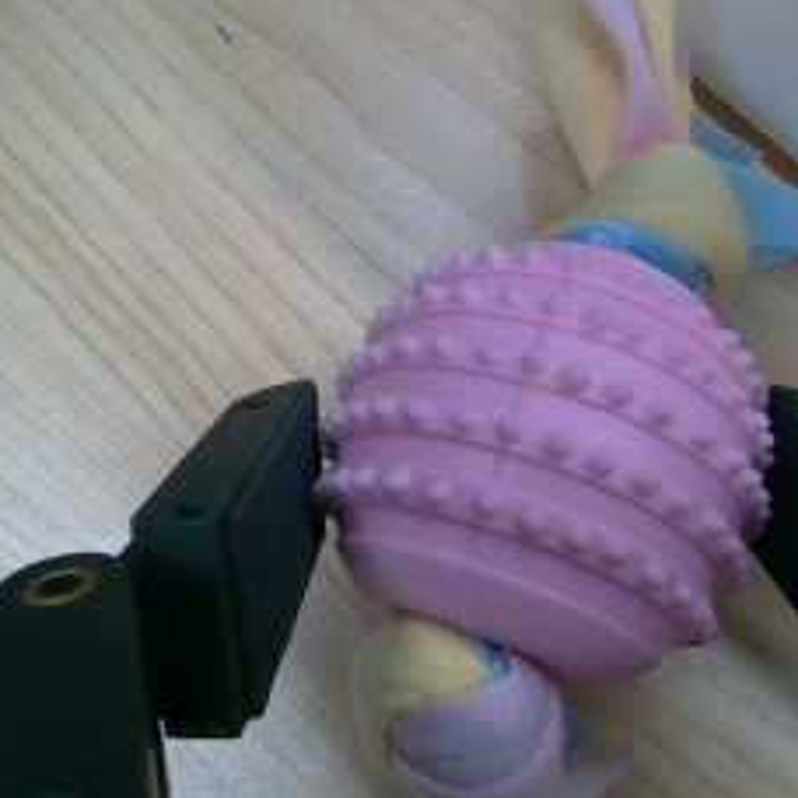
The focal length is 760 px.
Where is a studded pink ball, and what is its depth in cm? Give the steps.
Location: (547, 442)
Endpoints: (480, 632), (634, 260)
Size in the image = √((634 − 480)² + (632 − 260)²) = 403 px
True size ≈ 4.0 cm
Distance from the camera = focal length × true size ÷ size in the image = 760 × 4.0 ÷ 403 = 7.5 cm
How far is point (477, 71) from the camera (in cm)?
15.5
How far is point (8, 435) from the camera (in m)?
0.131
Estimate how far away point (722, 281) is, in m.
0.094
